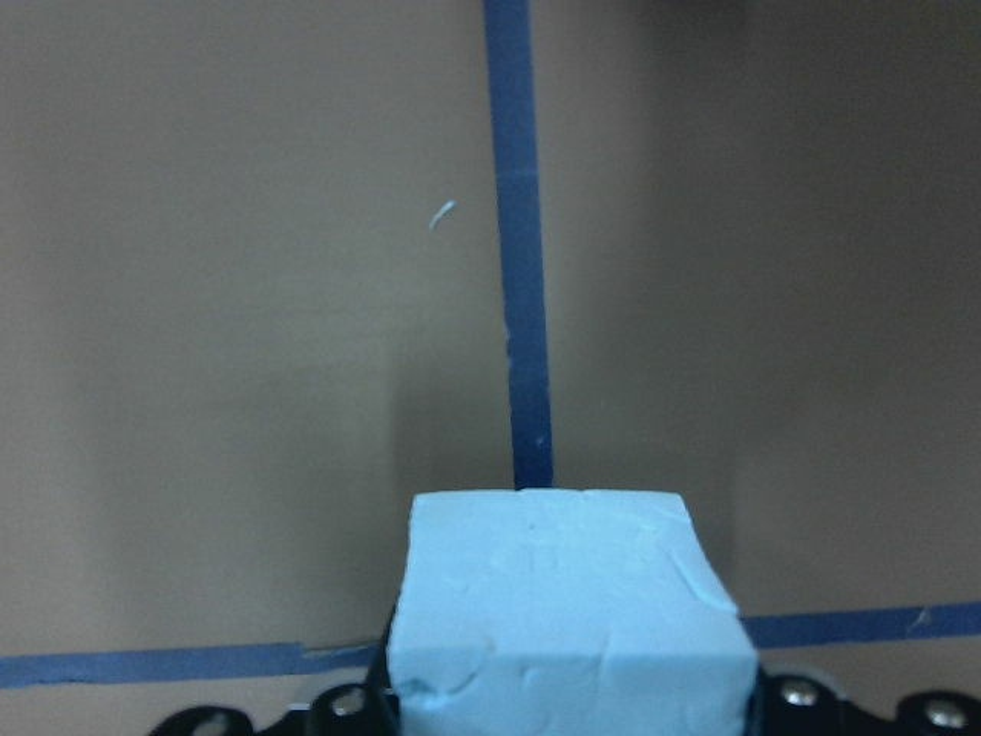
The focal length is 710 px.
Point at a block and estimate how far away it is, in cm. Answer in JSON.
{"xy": [560, 612], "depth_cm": 12.1}
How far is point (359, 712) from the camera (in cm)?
10.4
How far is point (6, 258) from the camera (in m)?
0.168
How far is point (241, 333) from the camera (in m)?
0.172
